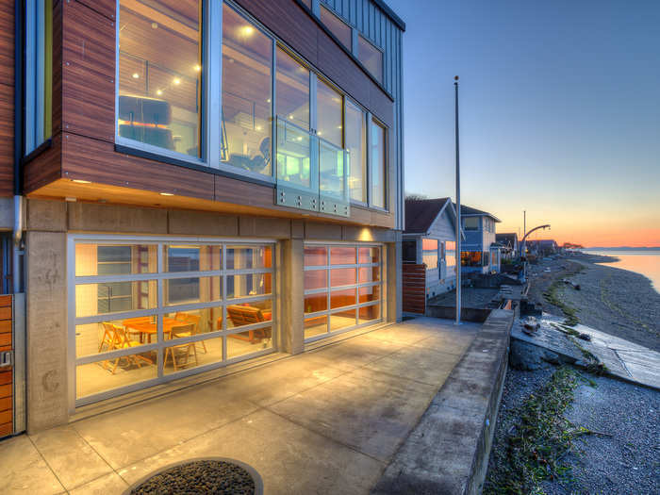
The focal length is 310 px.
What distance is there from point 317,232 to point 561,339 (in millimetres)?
9523

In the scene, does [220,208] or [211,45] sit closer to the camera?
[211,45]

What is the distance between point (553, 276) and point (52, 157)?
164ft

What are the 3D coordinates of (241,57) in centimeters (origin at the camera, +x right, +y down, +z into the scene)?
(-163, -351, 577)

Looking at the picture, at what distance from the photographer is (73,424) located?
13.4 feet

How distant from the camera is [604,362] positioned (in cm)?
916

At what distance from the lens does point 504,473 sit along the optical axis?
4.20m

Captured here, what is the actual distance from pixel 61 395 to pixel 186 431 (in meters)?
1.70

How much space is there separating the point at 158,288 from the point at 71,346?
4.47 feet

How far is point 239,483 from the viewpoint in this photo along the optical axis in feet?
9.51

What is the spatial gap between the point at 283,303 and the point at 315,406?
2954 millimetres

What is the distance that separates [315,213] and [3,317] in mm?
4655

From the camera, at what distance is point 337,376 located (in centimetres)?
594

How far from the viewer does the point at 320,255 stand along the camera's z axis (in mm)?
8500

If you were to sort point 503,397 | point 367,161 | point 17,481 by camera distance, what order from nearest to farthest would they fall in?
point 17,481 → point 503,397 → point 367,161

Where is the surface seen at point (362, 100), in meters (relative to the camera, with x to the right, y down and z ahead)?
(0.92, -4.16, 8.81)

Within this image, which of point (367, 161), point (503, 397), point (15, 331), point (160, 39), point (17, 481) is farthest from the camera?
point (367, 161)

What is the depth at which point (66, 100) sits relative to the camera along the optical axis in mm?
2928

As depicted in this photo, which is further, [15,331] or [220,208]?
[220,208]

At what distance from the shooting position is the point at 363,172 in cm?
906

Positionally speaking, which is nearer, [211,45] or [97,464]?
[97,464]

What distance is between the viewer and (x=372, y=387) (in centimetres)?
540

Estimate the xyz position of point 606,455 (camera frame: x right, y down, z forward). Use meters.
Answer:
(4.33, 3.26, 4.88)
